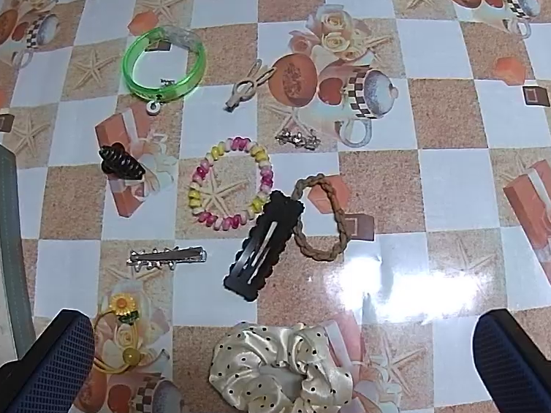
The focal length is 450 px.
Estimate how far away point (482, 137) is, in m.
0.35
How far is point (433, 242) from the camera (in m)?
0.33
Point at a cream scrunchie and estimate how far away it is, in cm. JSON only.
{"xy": [279, 376], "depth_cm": 29.1}
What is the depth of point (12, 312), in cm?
30.1
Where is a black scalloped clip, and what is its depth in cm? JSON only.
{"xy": [267, 240], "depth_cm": 33.0}
